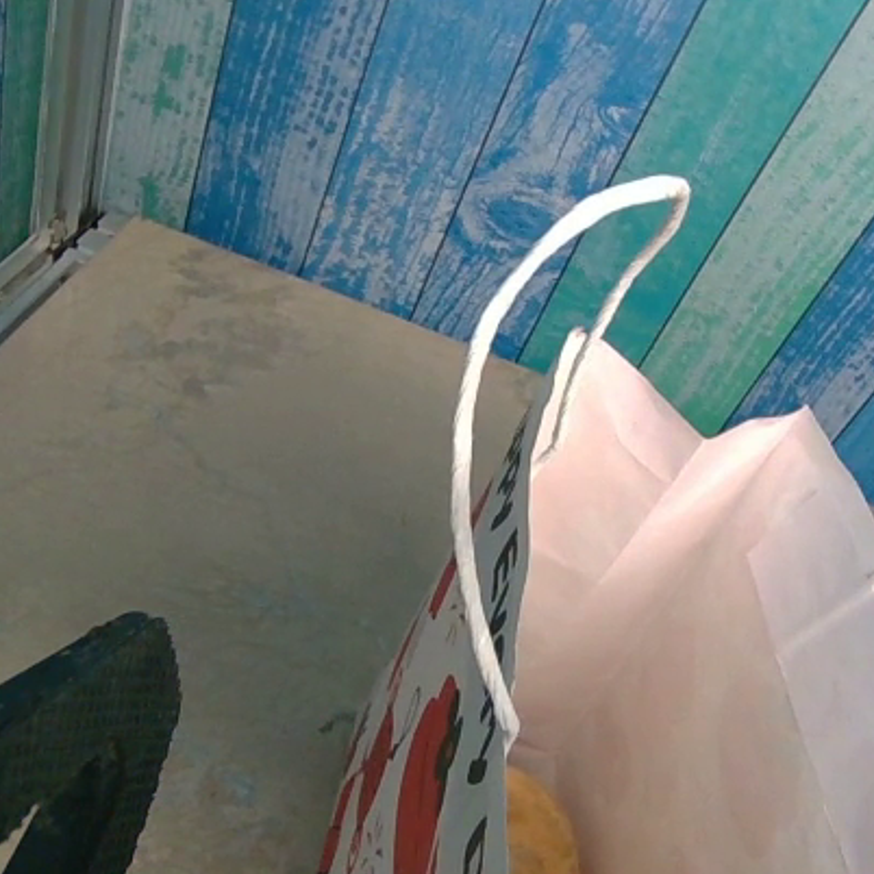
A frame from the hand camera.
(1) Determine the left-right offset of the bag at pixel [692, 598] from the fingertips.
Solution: 0.051 meters right to line up with the bag at pixel [692, 598].
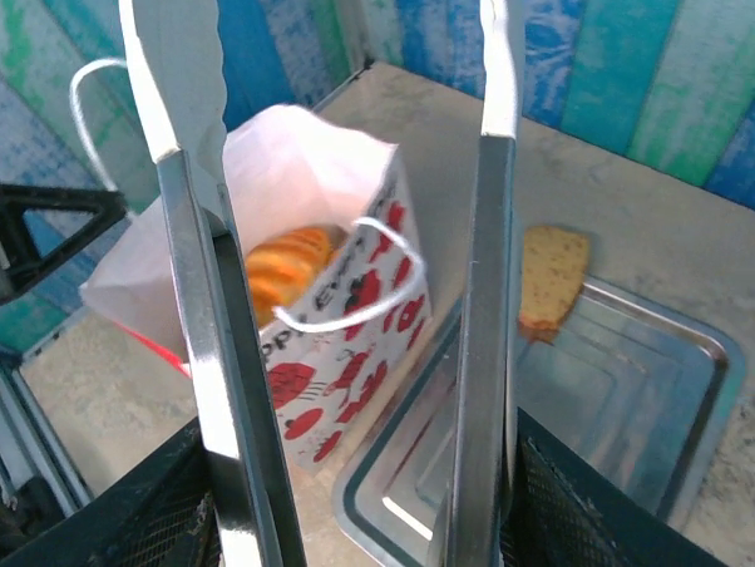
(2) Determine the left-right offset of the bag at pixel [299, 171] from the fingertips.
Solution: 0.054 meters left to line up with the bag at pixel [299, 171].
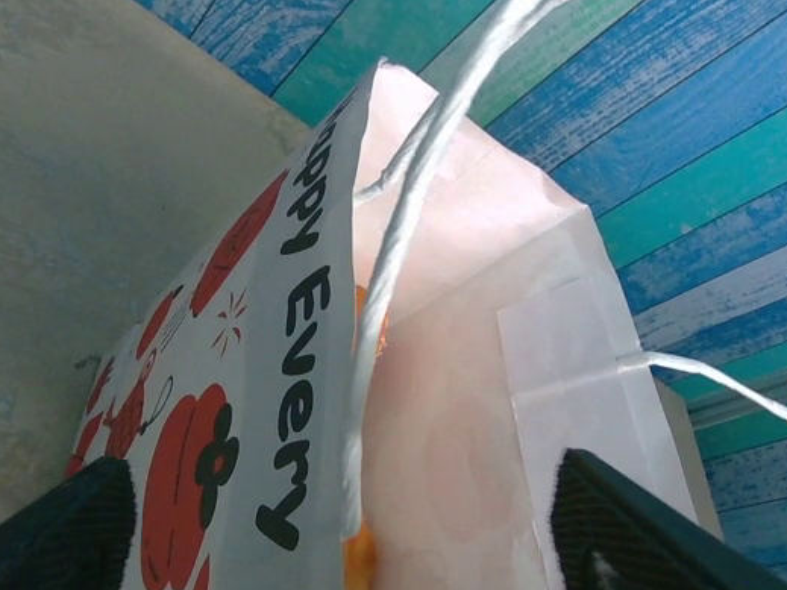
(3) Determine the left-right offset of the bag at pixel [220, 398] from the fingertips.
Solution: 0.033 meters left to line up with the bag at pixel [220, 398].
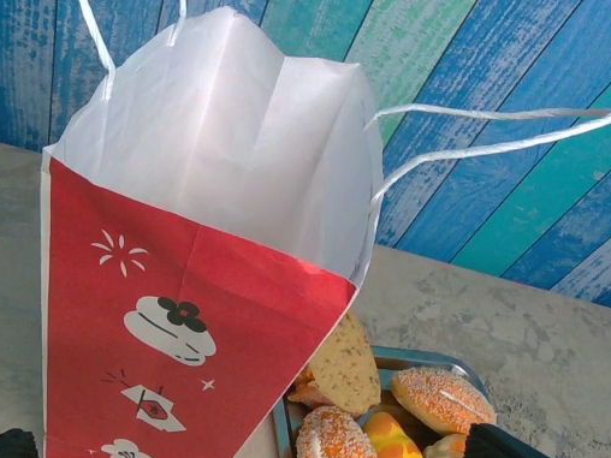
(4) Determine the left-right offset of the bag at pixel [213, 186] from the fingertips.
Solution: 0.028 meters left to line up with the bag at pixel [213, 186].
